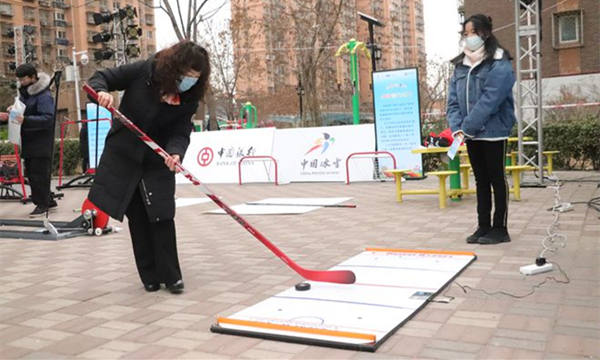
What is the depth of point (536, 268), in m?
3.824
